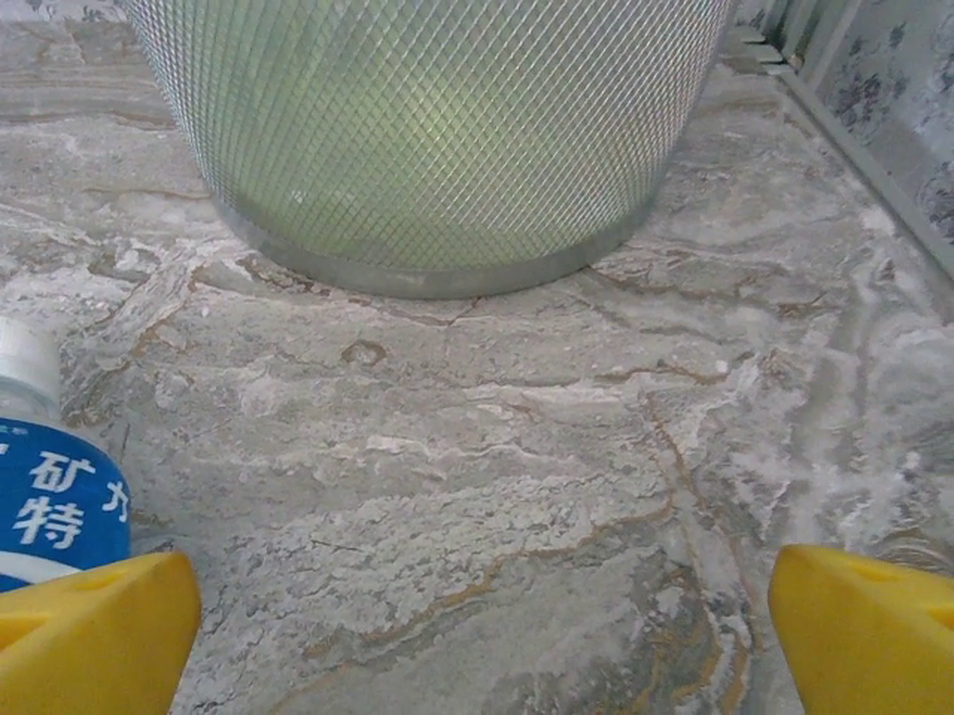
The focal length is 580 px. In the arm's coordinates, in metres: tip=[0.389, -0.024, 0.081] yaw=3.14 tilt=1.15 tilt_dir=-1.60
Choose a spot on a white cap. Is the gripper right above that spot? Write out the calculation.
White cap: pixel (27, 350)
Going straight down, the gripper lands at: (475, 670)
Gap right in the image ≈ -0.112 m
Gap up in the image ≈ 0.063 m
Image right, in the arm's axes = (cos(yaw), sin(yaw)) = (cos(3.14), sin(3.14)) = (-1.000, 0.002)
Image up, in the arm's axes = (-sin(yaw), cos(yaw)) = (-0.002, -1.000)
Move = gap right · image right + gap up · image up = -0.112 · (-1.000, 0.002) + 0.063 · (-0.002, -1.000) = (0.112, -0.063) m
Target = tip + move = (0.389, -0.024) + (0.112, -0.063) = (0.501, -0.087) m
Length of the move = √(0.112² + (-0.063)²) = 0.129 m
Lined up (within 0.02 m)? 0.129 ≥ 0.02, so no
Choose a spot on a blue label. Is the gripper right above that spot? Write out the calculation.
Blue label: pixel (64, 492)
Going straight down, the gripper lands at: (475, 670)
Gap right in the image ≈ -0.086 m
Gap up in the image ≈ 0.024 m
Image right, in the arm's axes = (cos(yaw), sin(yaw)) = (cos(3.14), sin(3.14)) = (-1.000, 0.002)
Image up, in the arm's axes = (-sin(yaw), cos(yaw)) = (-0.002, -1.000)
Move = gap right · image right + gap up · image up = -0.086 · (-1.000, 0.002) + 0.024 · (-0.002, -1.000) = (0.086, -0.024) m
Target = tip + move = (0.389, -0.024) + (0.086, -0.024) = (0.475, -0.048) m
Length of the move = √(0.086² + (-0.024)²) = 0.089 m
Lined up (within 0.02 m)? 0.089 ≥ 0.02, so no
